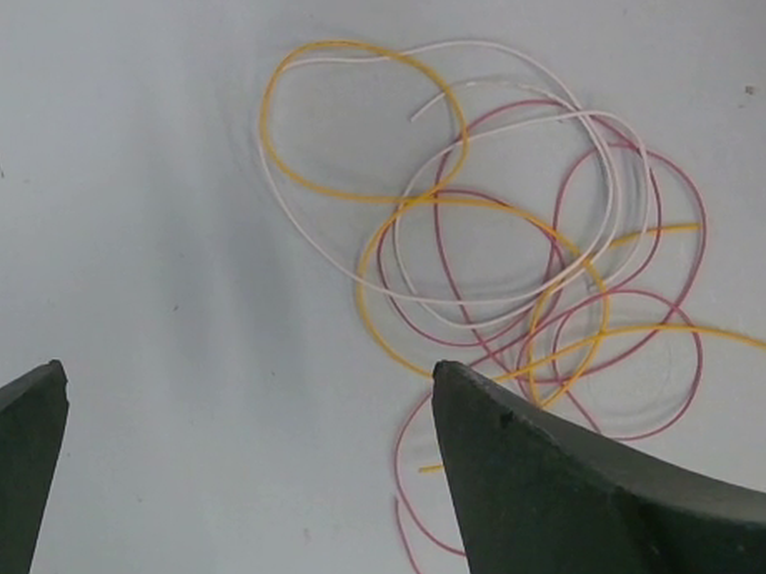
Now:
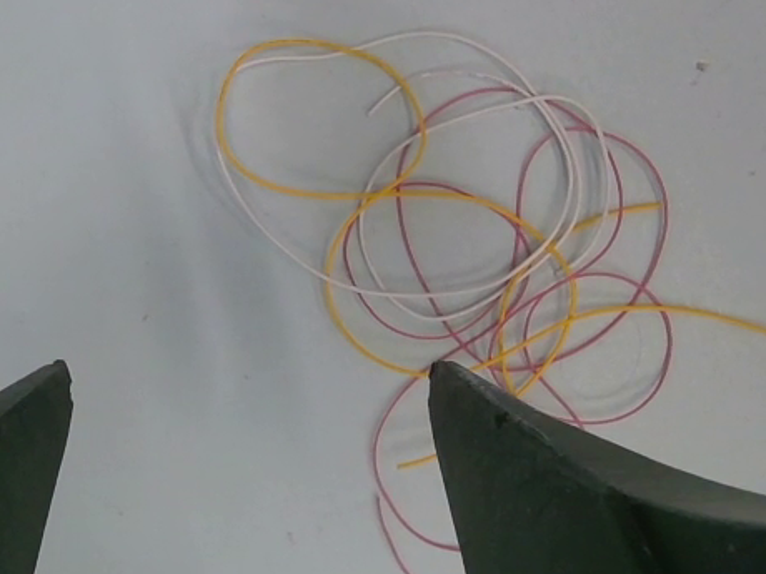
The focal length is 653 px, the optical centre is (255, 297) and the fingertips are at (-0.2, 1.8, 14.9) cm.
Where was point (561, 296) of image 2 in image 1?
[593, 311]
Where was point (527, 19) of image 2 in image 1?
[576, 33]
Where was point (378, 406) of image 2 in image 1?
[402, 410]
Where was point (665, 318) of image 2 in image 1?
[696, 339]
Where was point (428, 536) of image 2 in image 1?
[445, 542]
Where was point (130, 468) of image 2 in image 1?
[145, 458]
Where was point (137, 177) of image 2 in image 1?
[175, 170]
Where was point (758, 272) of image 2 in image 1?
out of view
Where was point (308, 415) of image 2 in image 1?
[332, 414]
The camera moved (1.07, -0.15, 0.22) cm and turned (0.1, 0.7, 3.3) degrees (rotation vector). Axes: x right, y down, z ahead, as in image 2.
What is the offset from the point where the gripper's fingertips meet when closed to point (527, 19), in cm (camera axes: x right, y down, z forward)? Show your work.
In image 1: (576, 33)
Lens distortion: small, but the shift is too small to rely on once the turn is undone
Depth ≈ 26.6 cm
Right of the camera ≈ 11.2 cm
Down from the camera ≈ -11.5 cm
From the fingertips = (right, down, depth) - fingertips = (11.2, -11.5, 26.6) - (-0.2, 1.8, 14.9) = (11.4, -13.3, 11.7) cm
If I closed now, would that point be between the fingertips? no
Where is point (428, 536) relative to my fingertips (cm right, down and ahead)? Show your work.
In image 1: (445, 542)
Lens distortion: small
Corrected for the turn = (445, 542) rotated by (-0.1, -0.7, -3.3) degrees = (450, 531)
Parallax in x = 450 - 428 = 22 px
Pixels from centre = 450 - 255 = 195 px
Depth = (focal length × move right - pixels from centre × move ahead) / parallax = (653 × 1.07 - 195 × 0.22) / 22 = (698.71 - 42.9) / 22 = 655.81 / 22 = 29.8 cm
Right of the camera = (x - centre x) × depth / focal length = (428 - 255) × 29.8 / 653 = 7.9 cm
Down from the camera = (y - centre y) × depth / focal length = (536 - 297) × 29.8 / 653 = 10.9 cm
From the fingertips = (right, down, depth) - fingertips = (7.9, 10.9, 29.8) - (-0.2, 1.8, 14.9) = (8.1, 9.1, 14.9) cm
If I closed now, would that point be between the fingertips? no
